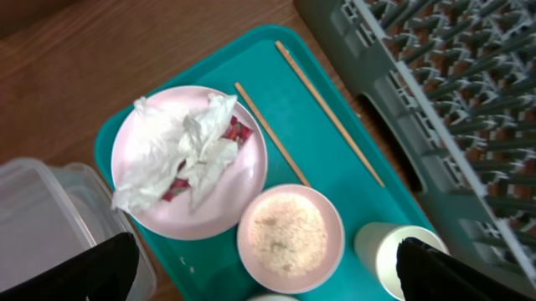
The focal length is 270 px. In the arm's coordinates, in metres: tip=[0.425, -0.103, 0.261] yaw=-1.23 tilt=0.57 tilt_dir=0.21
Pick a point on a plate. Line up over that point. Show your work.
Plate: pixel (168, 218)
Going straight down, the gripper lands at: (251, 200)
Error right in the picture ≈ -0.101 m
Error up in the picture ≈ -0.026 m
Picture right, in the arm's axes = (cos(yaw), sin(yaw)) = (cos(-1.23), sin(-1.23)) = (0.334, -0.942)
Picture up, in the arm's axes = (-sin(yaw), cos(yaw)) = (0.942, 0.334)
Move = error right · picture right + error up · picture up = -0.101 · (0.334, -0.942) + (-0.026) · (0.942, 0.334) = (-0.058, 0.086) m
New position = tip + move = (0.425, -0.103) + (-0.058, 0.086) = (0.367, -0.017) m
Length of the move = √((-0.058)² + 0.086²) = 0.104 m
Lined up before the move (within 0.02 m)? 0.104 ≥ 0.02, so no
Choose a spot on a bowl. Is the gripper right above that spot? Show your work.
Bowl: pixel (295, 284)
Going straight down, the gripper lands at: (251, 200)
Error right in the picture ≈ 0.053 m
Error up in the picture ≈ -0.097 m
Picture right, in the arm's axes = (cos(yaw), sin(yaw)) = (cos(-1.23), sin(-1.23)) = (0.334, -0.942)
Picture up, in the arm's axes = (-sin(yaw), cos(yaw)) = (0.942, 0.334)
Move = error right · picture right + error up · picture up = 0.053 · (0.334, -0.942) + (-0.097) · (0.942, 0.334) = (-0.074, -0.082) m
New position = tip + move = (0.425, -0.103) + (-0.074, -0.082) = (0.351, -0.185) m
Length of the move = √((-0.074)² + (-0.082)²) = 0.110 m
Lined up (within 0.02 m)? 0.110 ≥ 0.02, so no
